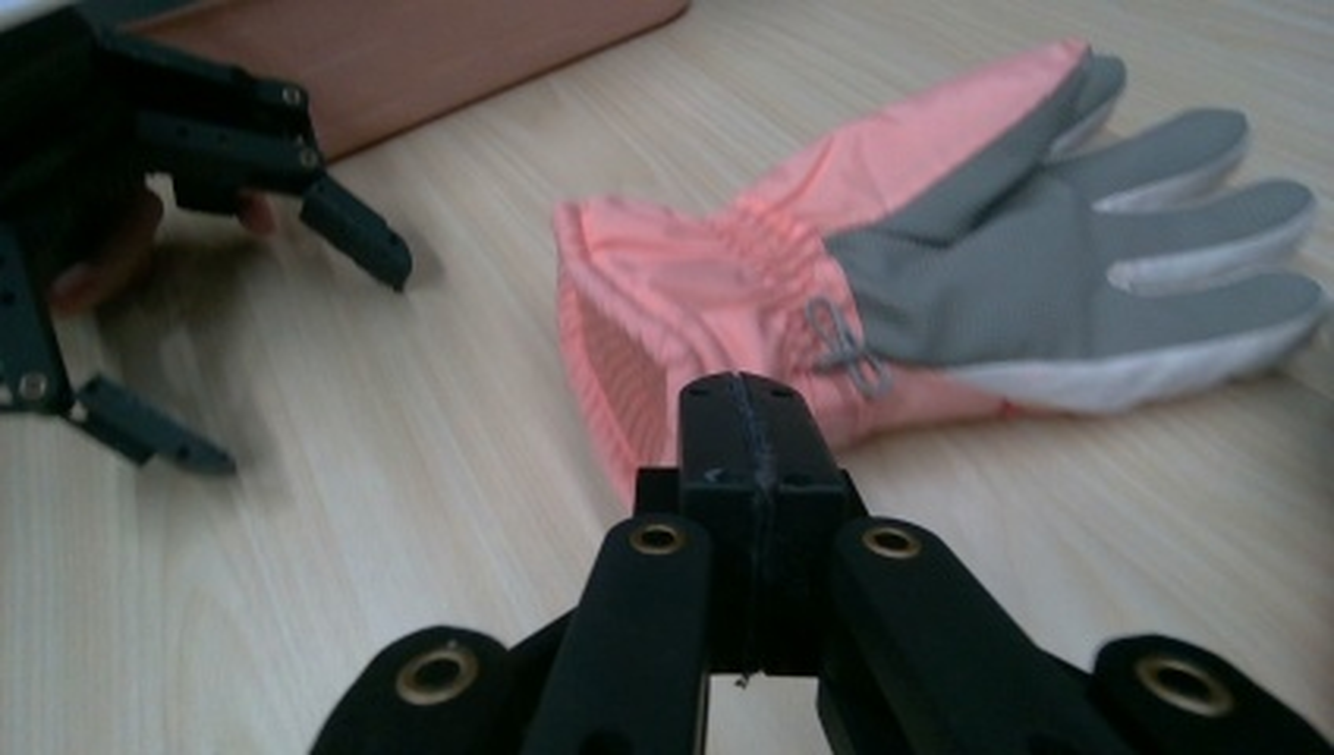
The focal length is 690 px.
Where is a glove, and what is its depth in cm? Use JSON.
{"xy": [961, 272], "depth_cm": 17.2}
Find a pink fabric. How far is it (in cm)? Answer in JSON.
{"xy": [687, 290], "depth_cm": 16.0}
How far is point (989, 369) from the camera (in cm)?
16.7
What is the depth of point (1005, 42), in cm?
29.7
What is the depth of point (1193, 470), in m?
0.172
